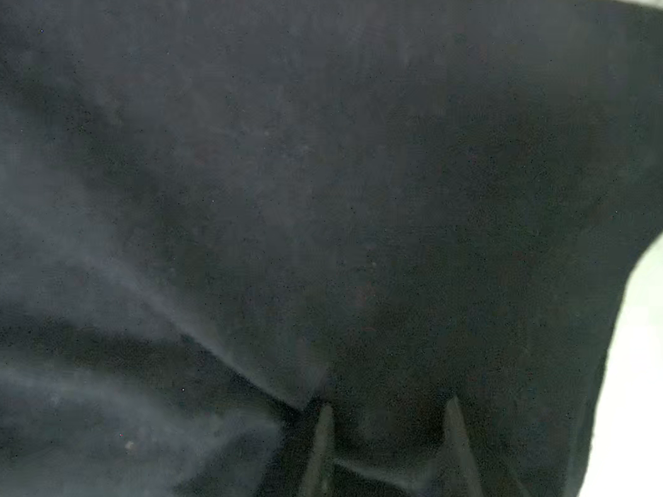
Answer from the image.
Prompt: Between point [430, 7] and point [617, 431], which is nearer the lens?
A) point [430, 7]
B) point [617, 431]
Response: A)

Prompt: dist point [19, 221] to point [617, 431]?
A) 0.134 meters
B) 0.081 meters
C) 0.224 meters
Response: A)

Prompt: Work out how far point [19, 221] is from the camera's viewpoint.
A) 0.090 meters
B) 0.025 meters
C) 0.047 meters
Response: A)

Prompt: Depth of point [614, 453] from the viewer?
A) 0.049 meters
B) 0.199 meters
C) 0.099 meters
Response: C)

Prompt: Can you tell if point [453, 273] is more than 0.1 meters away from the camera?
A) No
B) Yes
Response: A)

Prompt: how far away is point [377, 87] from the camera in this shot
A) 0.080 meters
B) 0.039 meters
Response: A)

